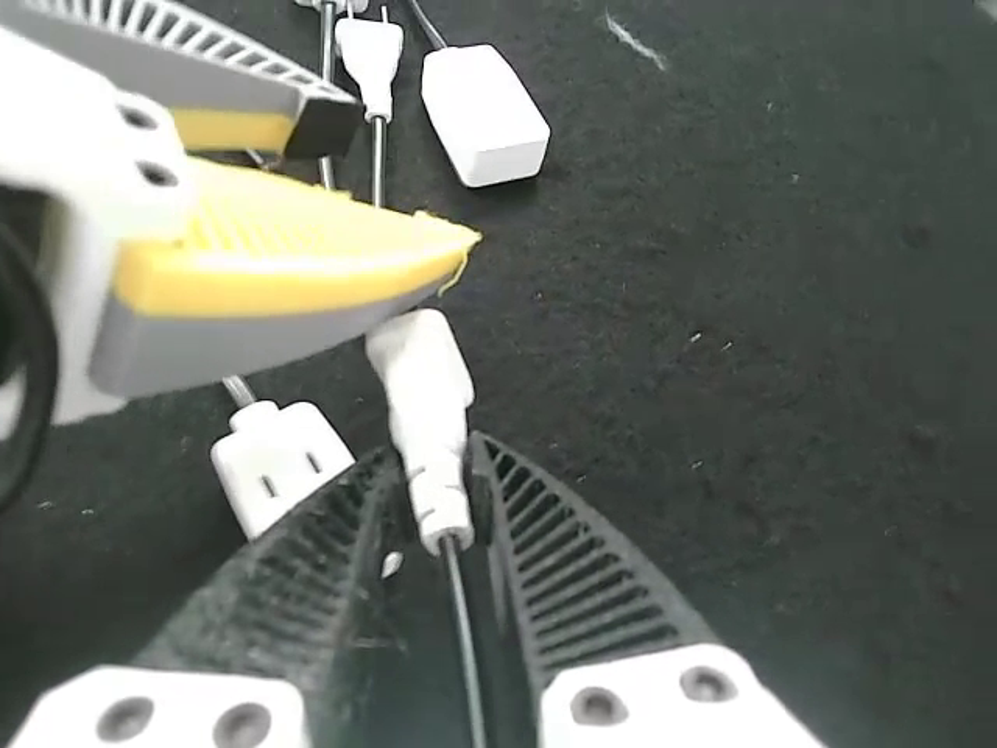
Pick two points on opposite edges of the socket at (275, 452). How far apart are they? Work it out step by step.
Physical size ≈ 3.0 cm
Endpoints: (224, 491), (323, 416)
Size in pixels = √((323 − 224)² + (491 − 416)²) = 124 px
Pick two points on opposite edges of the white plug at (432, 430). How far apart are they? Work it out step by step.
Physical size ≈ 1.4 cm
Endpoints: (392, 443), (465, 421)
Size in pixels = √((465 − 392)² + (443 − 421)²) = 76 px
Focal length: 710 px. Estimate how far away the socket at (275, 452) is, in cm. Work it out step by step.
Distance = focal length × physical size / size in pixels = 710 × 3.0 / 124 = 17.2 cm
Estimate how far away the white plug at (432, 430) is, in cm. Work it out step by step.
Distance = focal length × physical size / size in pixels = 710 × 1.4 / 76 = 13.1 cm
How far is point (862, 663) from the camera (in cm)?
19.9
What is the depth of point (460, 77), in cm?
23.9
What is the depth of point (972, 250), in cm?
27.8
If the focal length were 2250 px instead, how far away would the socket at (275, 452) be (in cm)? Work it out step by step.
Distance = focal length × physical size / size in pixels = 2250 × 3.0 / 124 = 54.4 cm
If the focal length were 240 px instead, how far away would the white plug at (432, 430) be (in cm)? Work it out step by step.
Distance = focal length × physical size / size in pixels = 240 × 1.4 / 76 = 4.4 cm
